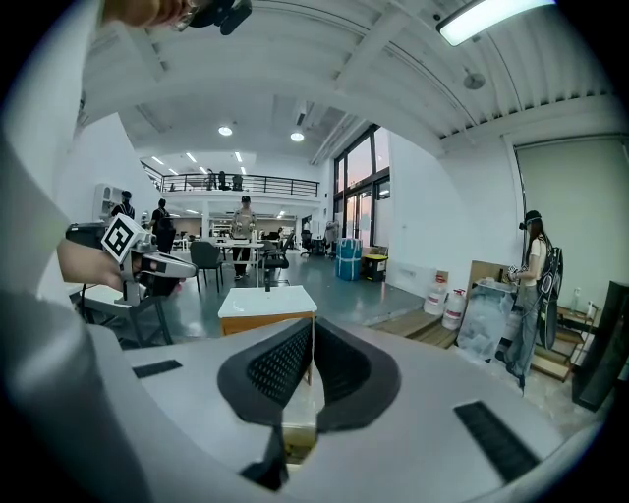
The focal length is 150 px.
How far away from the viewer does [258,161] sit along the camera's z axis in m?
6.112

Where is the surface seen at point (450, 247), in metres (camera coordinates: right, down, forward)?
(2.080, -0.036, 1.847)

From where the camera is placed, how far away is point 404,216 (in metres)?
2.711

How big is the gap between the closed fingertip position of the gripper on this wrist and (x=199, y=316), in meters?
2.007

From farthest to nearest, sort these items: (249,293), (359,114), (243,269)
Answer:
(243,269)
(359,114)
(249,293)

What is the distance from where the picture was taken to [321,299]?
7.271ft

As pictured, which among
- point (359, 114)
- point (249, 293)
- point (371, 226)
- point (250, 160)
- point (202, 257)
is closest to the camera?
point (249, 293)

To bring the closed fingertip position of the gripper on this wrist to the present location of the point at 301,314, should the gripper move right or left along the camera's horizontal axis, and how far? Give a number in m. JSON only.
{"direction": "left", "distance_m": 0.084}

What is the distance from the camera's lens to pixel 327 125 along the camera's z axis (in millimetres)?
4940

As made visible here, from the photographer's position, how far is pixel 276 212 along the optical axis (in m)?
6.818

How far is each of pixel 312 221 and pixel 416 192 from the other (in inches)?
202.31

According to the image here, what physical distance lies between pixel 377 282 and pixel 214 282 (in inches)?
128.93

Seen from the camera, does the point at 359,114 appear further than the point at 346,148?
No

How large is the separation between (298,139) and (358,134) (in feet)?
8.183

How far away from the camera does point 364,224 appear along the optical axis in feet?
14.665

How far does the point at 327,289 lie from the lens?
8.580 feet

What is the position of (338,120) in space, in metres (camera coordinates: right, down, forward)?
(0.873, -4.933, 4.632)

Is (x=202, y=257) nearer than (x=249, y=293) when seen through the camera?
No

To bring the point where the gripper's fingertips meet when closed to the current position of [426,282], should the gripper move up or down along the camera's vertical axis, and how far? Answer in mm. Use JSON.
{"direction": "down", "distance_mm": 491}

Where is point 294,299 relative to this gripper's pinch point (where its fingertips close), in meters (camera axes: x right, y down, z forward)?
(-0.148, 0.309, 0.944)

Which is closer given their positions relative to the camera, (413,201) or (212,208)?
(413,201)

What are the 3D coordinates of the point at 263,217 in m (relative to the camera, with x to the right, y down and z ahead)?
(-2.429, -1.494, 6.724)

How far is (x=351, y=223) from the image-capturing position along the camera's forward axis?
510.2 cm

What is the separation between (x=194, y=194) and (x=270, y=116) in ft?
14.613

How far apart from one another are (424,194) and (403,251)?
1152 mm

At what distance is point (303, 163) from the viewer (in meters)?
6.800

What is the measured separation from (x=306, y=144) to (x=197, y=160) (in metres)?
5.163
